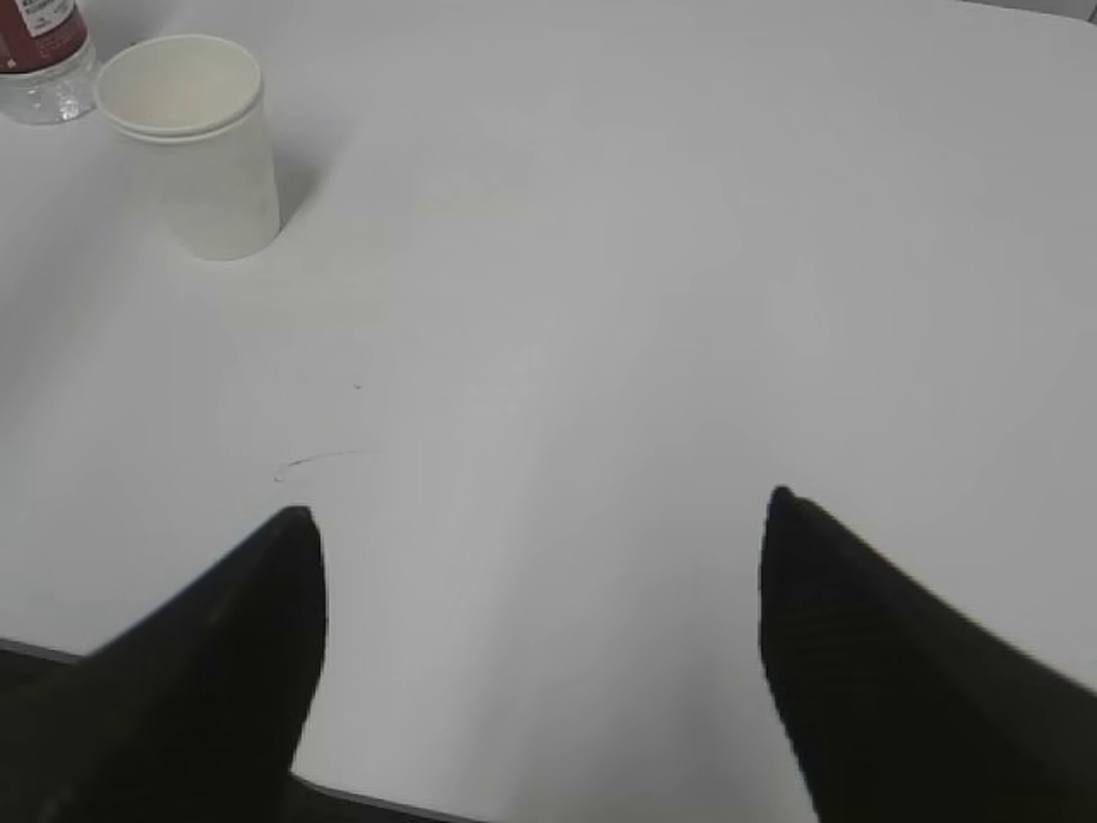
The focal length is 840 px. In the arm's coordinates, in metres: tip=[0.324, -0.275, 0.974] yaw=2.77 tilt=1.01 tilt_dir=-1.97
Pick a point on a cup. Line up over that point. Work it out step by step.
Cup: at (196, 144)
Where the gripper would land: (507, 789)
Gap right in the image ≈ -0.142 m
Gap up in the image ≈ 0.252 m
Image right, in the arm's axes = (cos(yaw), sin(yaw)) = (cos(2.77), sin(2.77)) = (-0.932, 0.363)
Image up, in the arm's axes = (-sin(yaw), cos(yaw)) = (-0.363, -0.932)
Move = gap right · image right + gap up · image up = -0.142 · (-0.932, 0.363) + 0.252 · (-0.363, -0.932) = (0.041, -0.286) m
Goal = tip + move = (0.324, -0.275) + (0.041, -0.286) = (0.365, -0.561) m
Length of the move = √(0.041² + (-0.286)²) = 0.289 m
Lined up already (within 0.02 m)? 0.289 ≥ 0.02, so no
